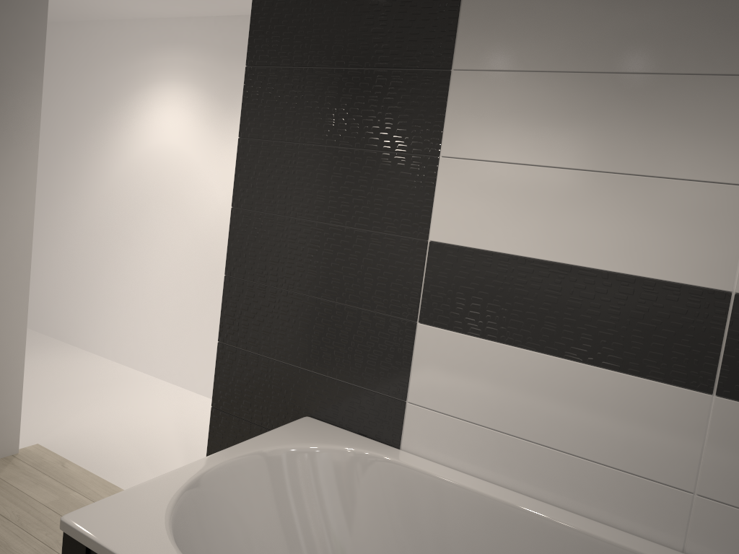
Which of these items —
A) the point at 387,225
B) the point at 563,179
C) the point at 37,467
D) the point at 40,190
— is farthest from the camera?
the point at 40,190

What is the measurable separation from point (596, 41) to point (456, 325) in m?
0.95

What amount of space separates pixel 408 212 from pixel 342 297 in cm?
41

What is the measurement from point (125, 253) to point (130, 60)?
1410 millimetres

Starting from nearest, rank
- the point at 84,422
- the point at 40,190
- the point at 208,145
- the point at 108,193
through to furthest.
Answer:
the point at 84,422, the point at 208,145, the point at 108,193, the point at 40,190

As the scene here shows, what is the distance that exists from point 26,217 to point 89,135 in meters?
2.05

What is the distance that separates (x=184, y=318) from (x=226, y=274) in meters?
2.00

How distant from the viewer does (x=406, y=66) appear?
2.15 m

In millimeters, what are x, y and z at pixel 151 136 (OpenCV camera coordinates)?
(-1557, -851, 4562)

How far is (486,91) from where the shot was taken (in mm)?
2011

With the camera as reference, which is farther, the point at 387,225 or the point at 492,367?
the point at 387,225

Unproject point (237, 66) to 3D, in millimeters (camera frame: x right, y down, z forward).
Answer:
(-853, -1220, 4122)

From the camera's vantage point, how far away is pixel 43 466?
3141 mm

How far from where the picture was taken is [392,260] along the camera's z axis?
221 centimetres

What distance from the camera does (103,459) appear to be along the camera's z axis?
10.8 ft

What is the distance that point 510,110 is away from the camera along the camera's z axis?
197cm

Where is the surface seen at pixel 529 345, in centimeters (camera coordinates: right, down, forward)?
(49, 28, 197)

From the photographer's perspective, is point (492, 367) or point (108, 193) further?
point (108, 193)

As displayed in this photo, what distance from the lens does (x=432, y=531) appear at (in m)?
2.04

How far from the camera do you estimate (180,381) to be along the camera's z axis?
177 inches

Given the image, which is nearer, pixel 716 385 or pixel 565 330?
pixel 716 385

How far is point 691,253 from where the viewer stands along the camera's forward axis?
1.73 metres

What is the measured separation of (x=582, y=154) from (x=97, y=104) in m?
4.11
